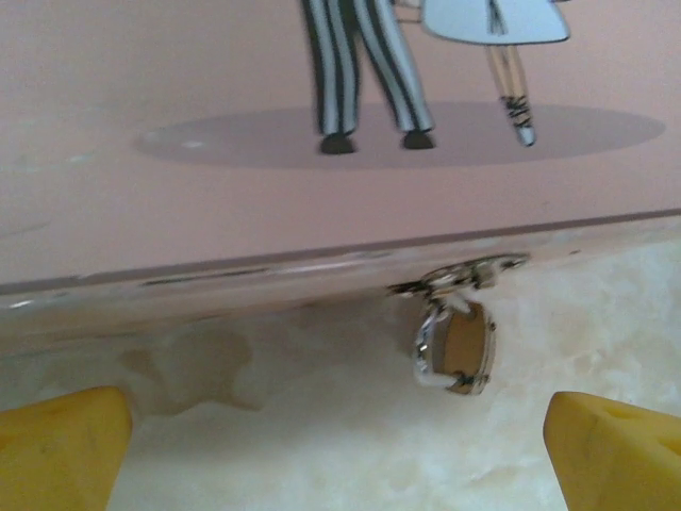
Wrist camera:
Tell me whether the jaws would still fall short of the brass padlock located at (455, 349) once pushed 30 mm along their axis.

Yes.

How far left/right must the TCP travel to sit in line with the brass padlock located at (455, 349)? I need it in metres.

Right by 0.039 m.

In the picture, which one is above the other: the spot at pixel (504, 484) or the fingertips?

The fingertips.

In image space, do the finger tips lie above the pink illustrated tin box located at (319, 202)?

No.

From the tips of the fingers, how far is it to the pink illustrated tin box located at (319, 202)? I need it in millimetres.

52 mm.

